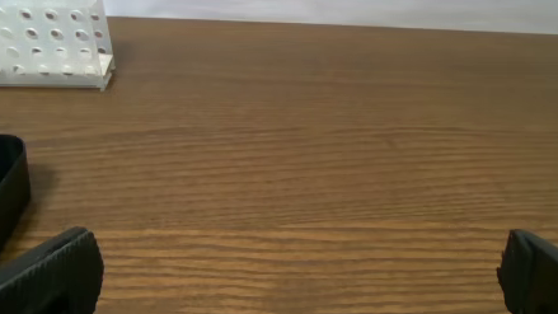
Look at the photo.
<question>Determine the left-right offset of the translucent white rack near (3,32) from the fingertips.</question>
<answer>Left: 30 cm.</answer>
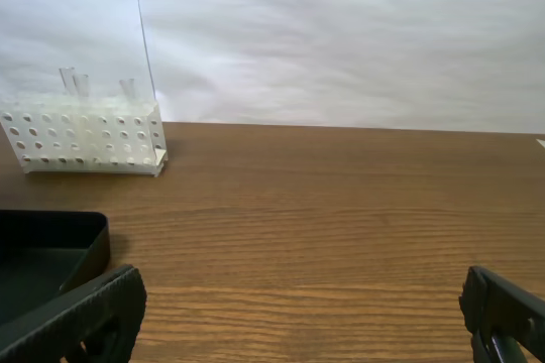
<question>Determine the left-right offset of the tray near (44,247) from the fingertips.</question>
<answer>Left: 27 cm.</answer>
